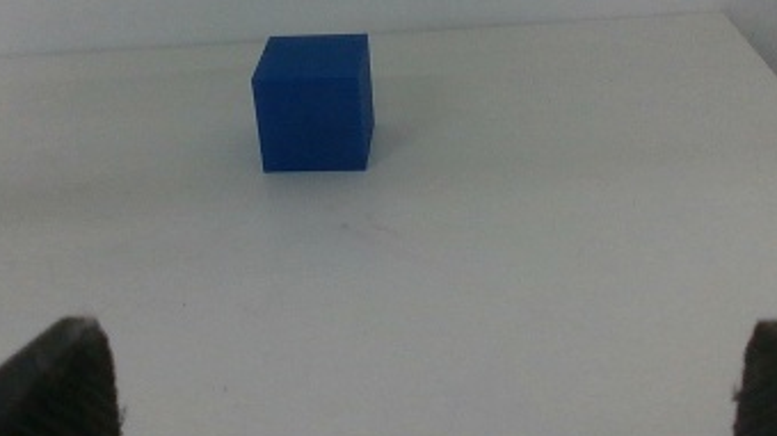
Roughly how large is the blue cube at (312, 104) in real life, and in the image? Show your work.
True size: about 6.6 cm
Opposite edges: (311, 37), (314, 170)
Size in pixels = sqrt((314 - 311)^2 + (170 - 37)^2) = 133 px
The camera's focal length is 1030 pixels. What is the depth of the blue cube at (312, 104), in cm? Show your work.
Distance from the camera = focal length * true size / size in pixels = 1030 * 6.6 / 133 = 51.1 cm
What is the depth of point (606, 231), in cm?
43.1
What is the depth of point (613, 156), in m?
0.491
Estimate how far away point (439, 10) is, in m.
0.654
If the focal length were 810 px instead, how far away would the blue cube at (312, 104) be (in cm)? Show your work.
Distance from the camera = focal length * true size / size in pixels = 810 * 6.6 / 133 = 40.2 cm
